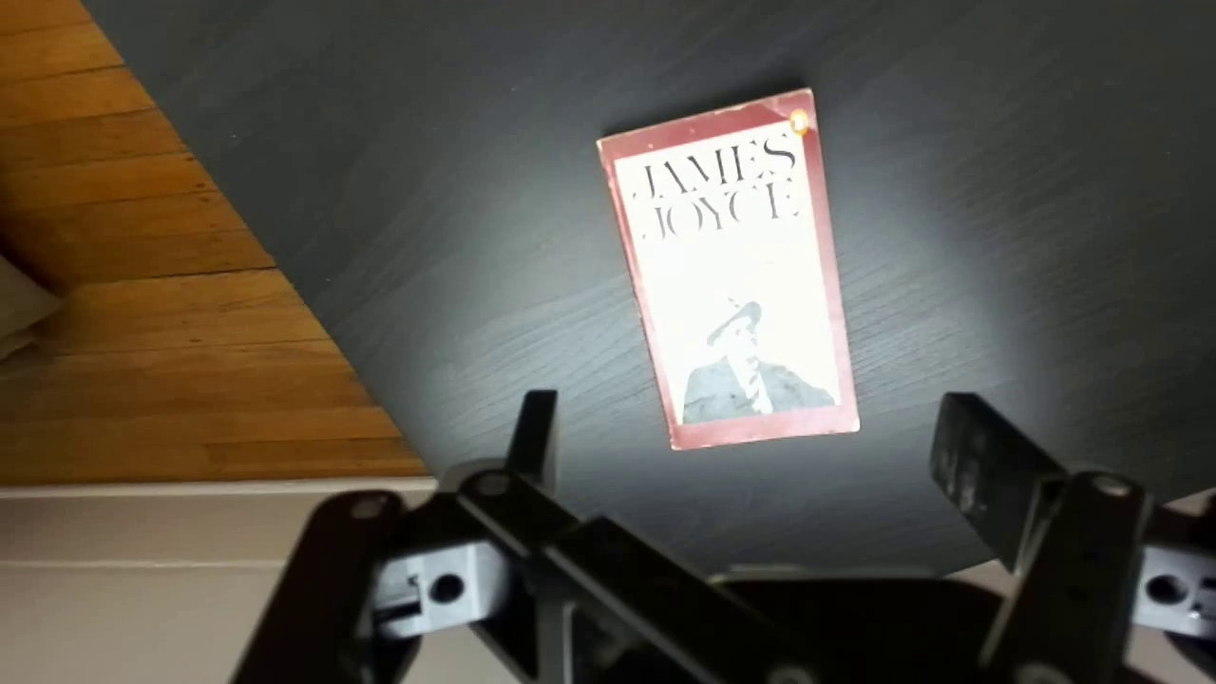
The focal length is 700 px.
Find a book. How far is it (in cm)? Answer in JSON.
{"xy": [731, 276], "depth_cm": 38.3}
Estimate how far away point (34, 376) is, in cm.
103.5
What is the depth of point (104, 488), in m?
1.10
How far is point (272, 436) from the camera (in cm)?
98.5
